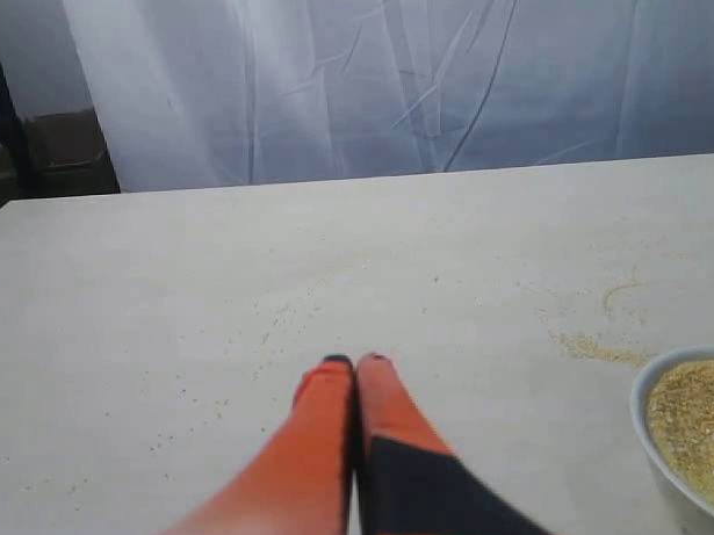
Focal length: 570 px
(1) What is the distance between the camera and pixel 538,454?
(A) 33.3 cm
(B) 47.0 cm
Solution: (A)
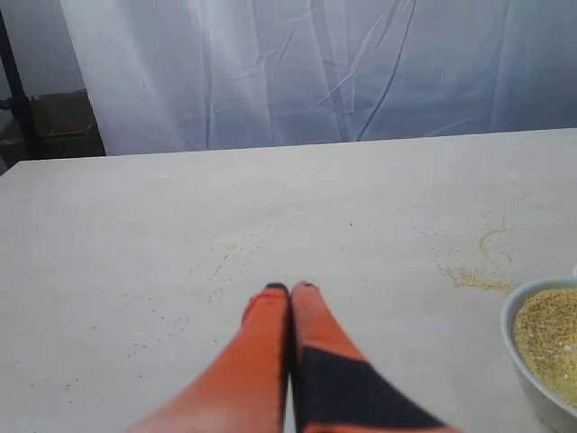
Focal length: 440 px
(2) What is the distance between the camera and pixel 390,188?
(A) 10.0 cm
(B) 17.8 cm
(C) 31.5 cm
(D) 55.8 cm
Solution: (D)
